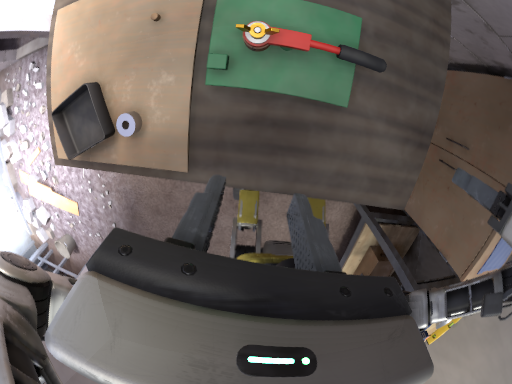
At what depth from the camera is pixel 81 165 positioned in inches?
15.48

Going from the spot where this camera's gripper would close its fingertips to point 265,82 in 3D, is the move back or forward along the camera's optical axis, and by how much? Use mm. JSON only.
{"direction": "forward", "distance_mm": 152}

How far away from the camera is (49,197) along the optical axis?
1.336 metres

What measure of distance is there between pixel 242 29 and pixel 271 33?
0.038 metres

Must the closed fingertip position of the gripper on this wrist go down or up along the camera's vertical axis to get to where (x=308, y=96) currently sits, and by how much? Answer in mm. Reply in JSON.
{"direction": "up", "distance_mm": 157}

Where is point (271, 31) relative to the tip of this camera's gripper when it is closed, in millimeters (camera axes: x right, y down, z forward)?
(18, -204, 60)

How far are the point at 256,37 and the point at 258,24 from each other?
0.064 feet

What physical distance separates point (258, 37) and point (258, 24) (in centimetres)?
1.9

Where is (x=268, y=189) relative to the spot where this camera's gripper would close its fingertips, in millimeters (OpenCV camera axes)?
(23, -8, 264)

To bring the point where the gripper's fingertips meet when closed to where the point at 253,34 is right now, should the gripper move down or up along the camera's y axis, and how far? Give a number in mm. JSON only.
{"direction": "up", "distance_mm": 208}

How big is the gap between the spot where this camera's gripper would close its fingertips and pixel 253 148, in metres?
0.239

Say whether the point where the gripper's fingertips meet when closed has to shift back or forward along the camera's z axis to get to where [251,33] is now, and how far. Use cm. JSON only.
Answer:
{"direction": "forward", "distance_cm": 7.1}

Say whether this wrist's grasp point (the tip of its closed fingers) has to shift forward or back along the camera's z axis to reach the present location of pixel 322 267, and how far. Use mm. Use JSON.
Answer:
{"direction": "back", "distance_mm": 65}

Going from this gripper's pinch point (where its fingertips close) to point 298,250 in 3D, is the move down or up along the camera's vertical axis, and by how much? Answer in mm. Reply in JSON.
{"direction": "down", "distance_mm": 29}

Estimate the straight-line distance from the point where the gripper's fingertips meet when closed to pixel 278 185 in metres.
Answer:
0.263

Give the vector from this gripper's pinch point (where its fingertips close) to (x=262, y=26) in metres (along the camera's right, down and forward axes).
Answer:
(0.007, -0.219, 0.066)

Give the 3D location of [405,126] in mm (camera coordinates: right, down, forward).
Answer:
(303, -133, 343)

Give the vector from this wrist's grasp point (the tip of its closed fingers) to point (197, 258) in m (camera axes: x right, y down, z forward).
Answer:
(-0.019, 0.017, -0.092)

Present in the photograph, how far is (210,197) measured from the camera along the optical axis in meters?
0.115

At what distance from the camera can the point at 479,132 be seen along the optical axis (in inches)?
17.94
